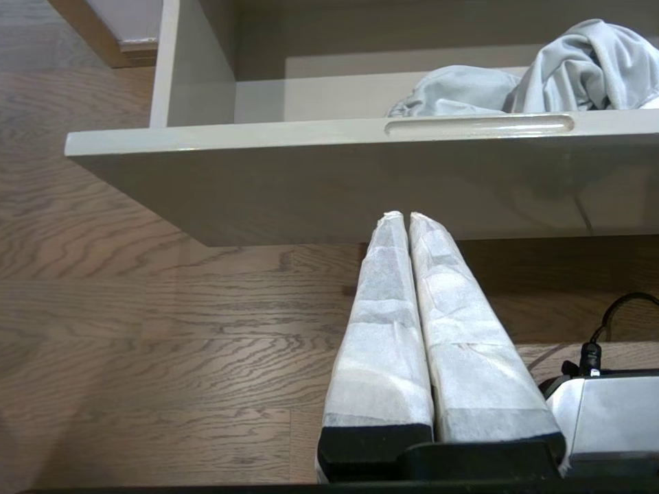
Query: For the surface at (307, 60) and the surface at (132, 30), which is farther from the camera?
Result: surface at (132, 30)
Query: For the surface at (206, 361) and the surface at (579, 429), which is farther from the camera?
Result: surface at (206, 361)
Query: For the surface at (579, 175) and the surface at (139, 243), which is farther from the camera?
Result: surface at (139, 243)
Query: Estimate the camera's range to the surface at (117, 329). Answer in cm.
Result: 92.5
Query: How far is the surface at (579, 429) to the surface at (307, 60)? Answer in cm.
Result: 58.6
